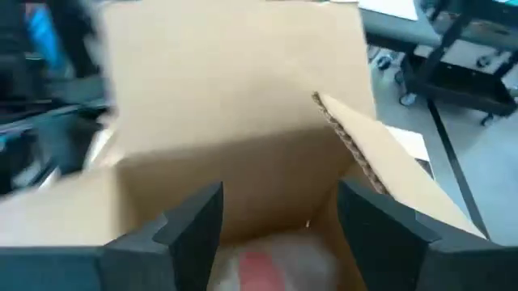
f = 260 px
On which side, left or right, of the fingers is the box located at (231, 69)?
[a] right
[b] left
[b] left
Compute the distance along the gripper's forward axis from the finger tips to the box.
[a] 18.4 centimeters
[b] 3.7 centimeters
[c] 6.3 centimeters
[d] 10.7 centimeters
[d] 10.7 centimeters
